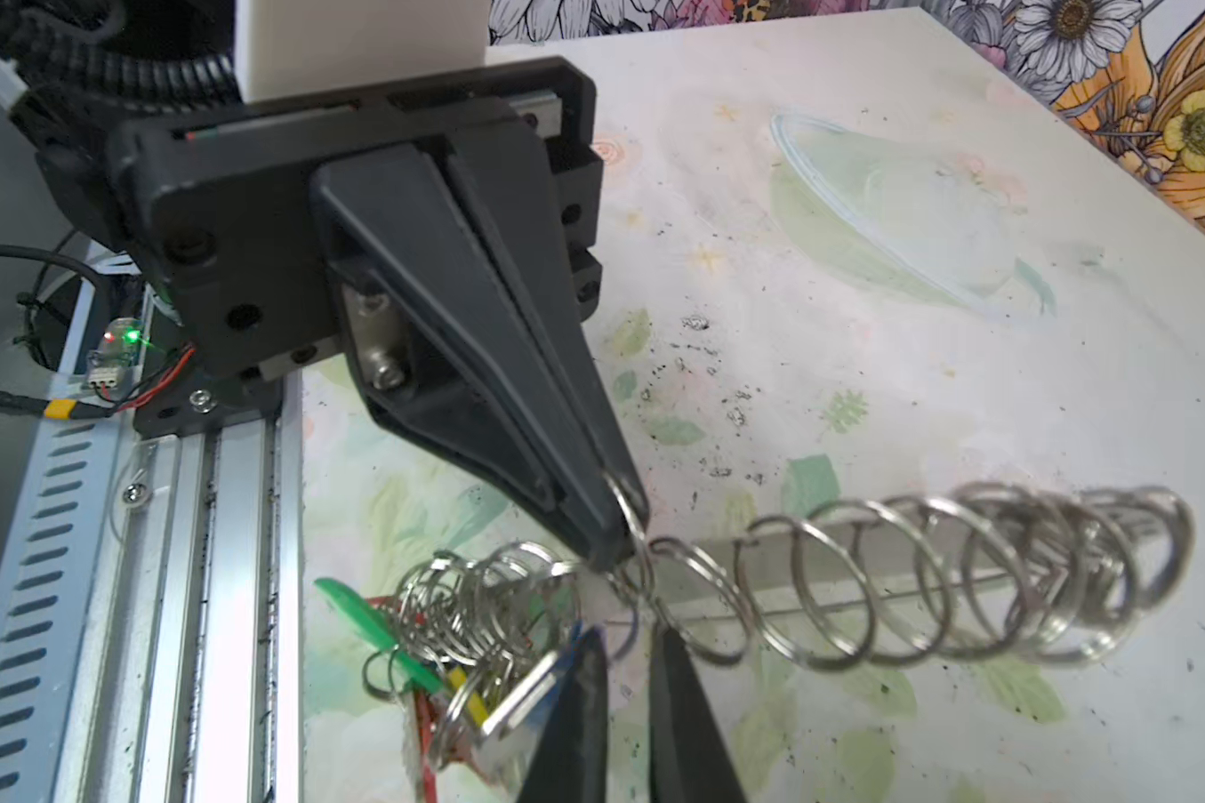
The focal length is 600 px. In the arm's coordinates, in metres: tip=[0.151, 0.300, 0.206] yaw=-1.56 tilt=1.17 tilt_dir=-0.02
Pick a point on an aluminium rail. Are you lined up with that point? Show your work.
Aluminium rail: at (187, 587)
Going straight down, the gripper lands at: (586, 786)
Error right in the image ≈ -0.192 m
Error up in the image ≈ 0.073 m
Image right, in the arm's axes = (cos(yaw), sin(yaw)) = (cos(-1.56), sin(-1.56)) = (0.011, -1.000)
Image up, in the arm's axes = (-sin(yaw), cos(yaw)) = (1.000, 0.011)
Move = error right × image right + error up × image up = -0.192 × (0.011, -1.000) + 0.073 × (1.000, 0.011) = (0.071, 0.193) m
Target = tip + move = (0.151, 0.300) + (0.071, 0.193) = (0.222, 0.493) m
Distance to move = √(0.071² + 0.193²) = 0.206 m
Lined up (within 0.02 m)? 0.206 ≥ 0.02, so no
